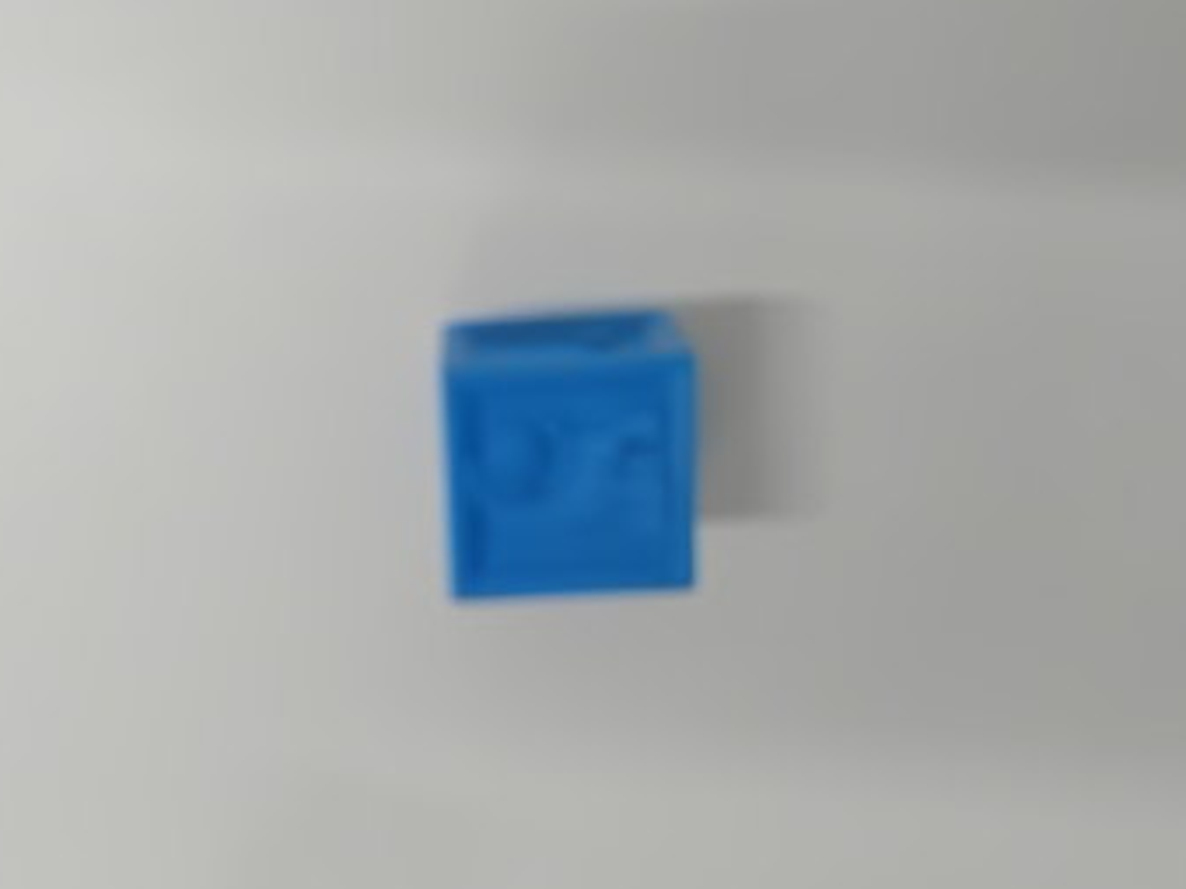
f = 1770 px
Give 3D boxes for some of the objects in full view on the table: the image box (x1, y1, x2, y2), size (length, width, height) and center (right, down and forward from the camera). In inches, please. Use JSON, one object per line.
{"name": "blue cube", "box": [444, 312, 696, 598], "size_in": [2.2, 2.0, 2.1], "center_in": [-0.3, 0.0, 16.0]}

